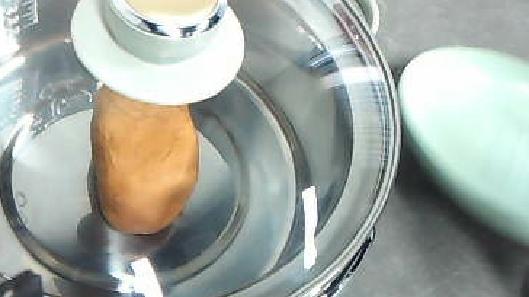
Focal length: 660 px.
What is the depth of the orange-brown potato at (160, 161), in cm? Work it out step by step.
True size ≈ 5.3 cm
Endpoints: (92, 159), (198, 163)
Apparent size = √((198 - 92)² + (163 - 159)²) = 106 px
Depth = focal length × true size / apparent size = 660 × 5.3 / 106 = 33.0 cm
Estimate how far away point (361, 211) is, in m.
0.299
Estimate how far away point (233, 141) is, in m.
0.420
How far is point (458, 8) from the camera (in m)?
0.611
